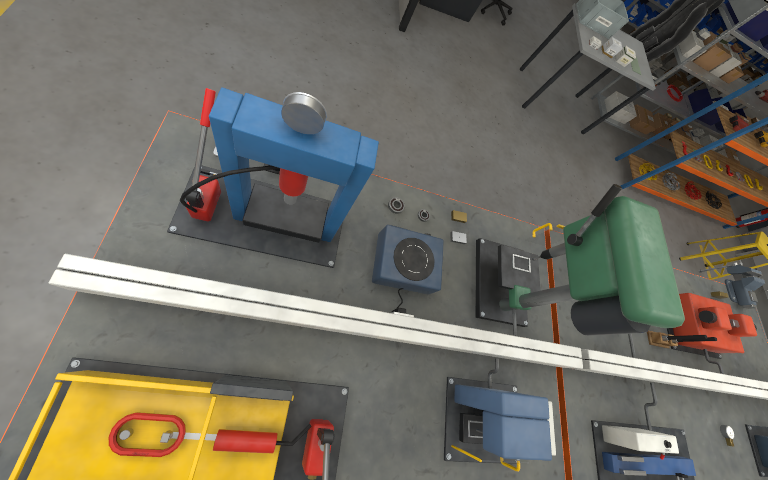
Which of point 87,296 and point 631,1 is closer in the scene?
point 87,296

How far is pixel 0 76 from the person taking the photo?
189.2 cm

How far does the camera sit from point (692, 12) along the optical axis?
9.980ft

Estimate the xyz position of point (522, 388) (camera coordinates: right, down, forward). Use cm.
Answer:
(63.8, 68.4, 141.9)

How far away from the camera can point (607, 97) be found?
13.480 feet

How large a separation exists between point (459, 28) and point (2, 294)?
4552 mm

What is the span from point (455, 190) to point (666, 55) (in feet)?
16.455

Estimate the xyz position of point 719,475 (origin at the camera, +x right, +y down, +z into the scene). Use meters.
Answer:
(1.806, 1.268, 1.659)

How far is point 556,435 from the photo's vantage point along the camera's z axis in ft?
4.597

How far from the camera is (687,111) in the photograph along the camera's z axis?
3.871 m

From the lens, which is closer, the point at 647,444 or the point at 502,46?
the point at 647,444

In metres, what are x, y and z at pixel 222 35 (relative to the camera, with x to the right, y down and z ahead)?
(-1.328, -1.681, 2.533)

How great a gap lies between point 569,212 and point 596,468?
8.335ft

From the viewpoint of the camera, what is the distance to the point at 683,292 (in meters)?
2.069

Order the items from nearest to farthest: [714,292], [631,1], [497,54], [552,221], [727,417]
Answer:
[727,417] → [714,292] → [552,221] → [497,54] → [631,1]

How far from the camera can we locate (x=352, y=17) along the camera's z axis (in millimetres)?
3132

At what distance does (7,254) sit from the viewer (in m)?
1.638

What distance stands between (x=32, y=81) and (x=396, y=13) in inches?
123.72

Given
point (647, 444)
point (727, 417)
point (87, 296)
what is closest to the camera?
point (87, 296)

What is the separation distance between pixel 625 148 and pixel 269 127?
4985 millimetres

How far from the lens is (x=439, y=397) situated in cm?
127.3

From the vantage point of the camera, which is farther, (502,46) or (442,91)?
(502,46)

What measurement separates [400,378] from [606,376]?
1.167 m
